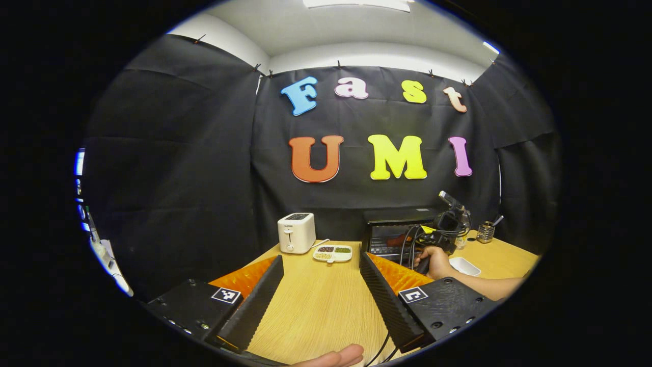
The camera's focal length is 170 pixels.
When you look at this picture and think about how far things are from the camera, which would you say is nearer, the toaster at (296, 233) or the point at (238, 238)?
The toaster at (296, 233) sits closer.
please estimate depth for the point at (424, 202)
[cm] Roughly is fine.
That's 77 centimetres.
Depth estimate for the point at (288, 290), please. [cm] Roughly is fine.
Close to 34 centimetres.
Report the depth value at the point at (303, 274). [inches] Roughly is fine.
Roughly 17 inches from the viewpoint.
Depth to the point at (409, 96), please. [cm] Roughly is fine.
About 81 centimetres.
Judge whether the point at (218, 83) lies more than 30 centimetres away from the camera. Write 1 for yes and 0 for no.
1
